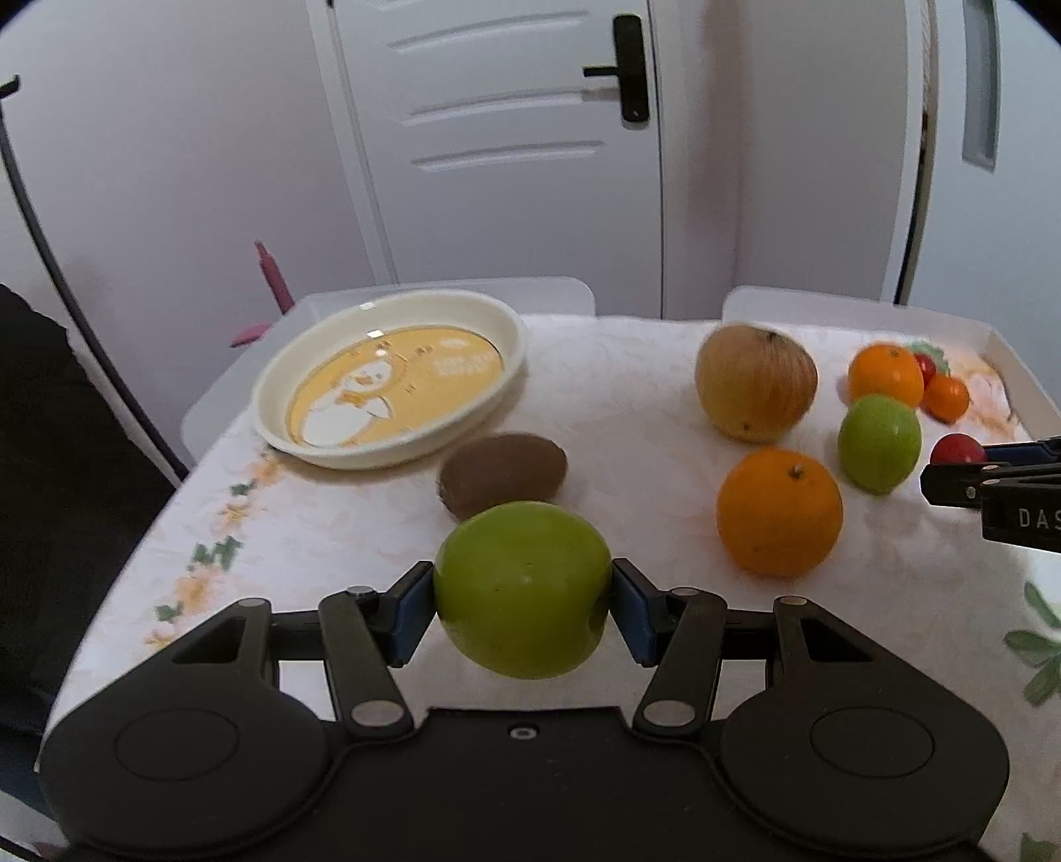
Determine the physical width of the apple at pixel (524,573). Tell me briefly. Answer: 4.9 centimetres or so.
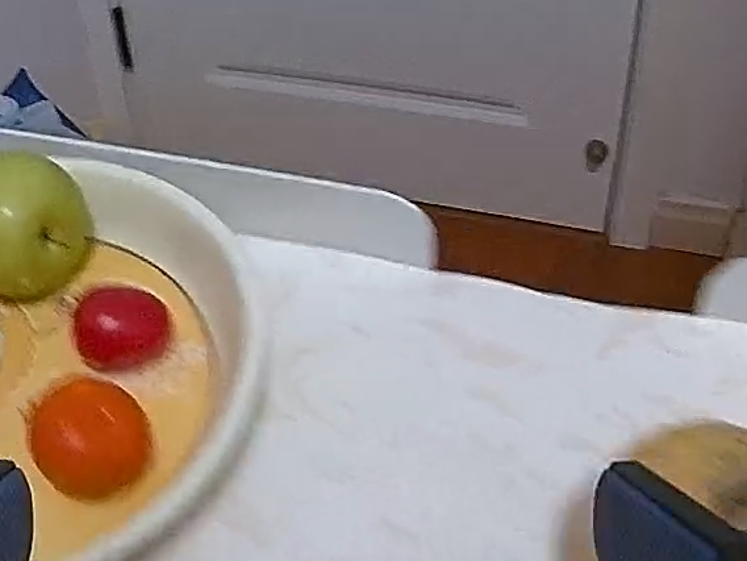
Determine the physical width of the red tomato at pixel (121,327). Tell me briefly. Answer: 3.5 centimetres or so.
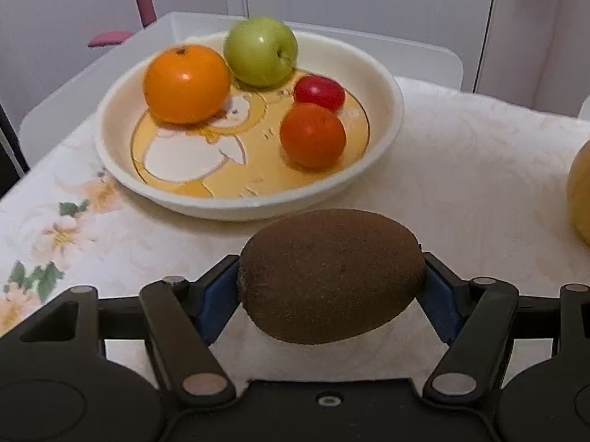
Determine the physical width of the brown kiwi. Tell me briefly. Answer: 6.0 centimetres or so.
